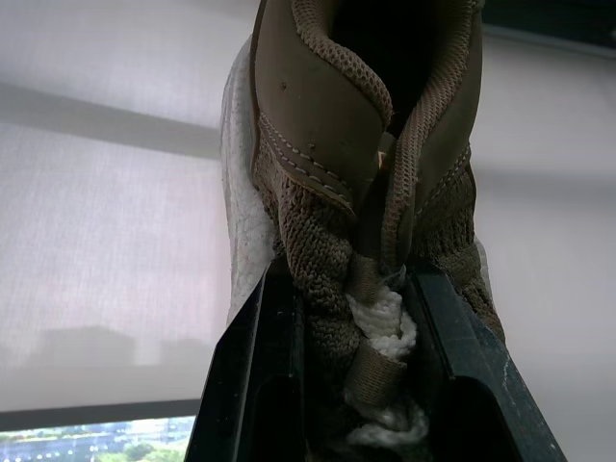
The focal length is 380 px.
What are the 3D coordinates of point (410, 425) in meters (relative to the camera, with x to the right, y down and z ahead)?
(0.018, 0.034, 0.066)

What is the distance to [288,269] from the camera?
0.245ft

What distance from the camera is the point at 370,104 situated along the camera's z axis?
64 millimetres

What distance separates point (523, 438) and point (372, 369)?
0.079 ft

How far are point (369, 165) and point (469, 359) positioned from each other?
0.122 ft

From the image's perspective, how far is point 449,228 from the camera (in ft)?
0.286

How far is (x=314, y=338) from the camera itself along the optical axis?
70 millimetres

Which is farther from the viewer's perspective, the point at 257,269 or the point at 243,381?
the point at 257,269

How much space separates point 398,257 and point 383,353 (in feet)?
0.057

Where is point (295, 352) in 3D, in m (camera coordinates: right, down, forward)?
(-0.002, 0.019, 0.060)

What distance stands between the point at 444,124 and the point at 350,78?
21mm

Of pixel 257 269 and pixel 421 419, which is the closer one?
pixel 421 419

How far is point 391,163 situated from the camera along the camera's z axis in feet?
0.225

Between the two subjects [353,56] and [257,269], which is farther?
[257,269]

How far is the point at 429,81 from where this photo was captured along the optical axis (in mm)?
73

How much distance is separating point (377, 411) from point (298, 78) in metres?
0.061

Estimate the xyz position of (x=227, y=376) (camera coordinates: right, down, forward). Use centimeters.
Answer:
(-1.4, 2.4, 6.3)

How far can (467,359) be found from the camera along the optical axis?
6.2 centimetres

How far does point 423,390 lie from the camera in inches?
2.55

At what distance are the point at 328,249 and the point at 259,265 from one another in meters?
0.025

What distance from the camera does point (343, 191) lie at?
0.069m
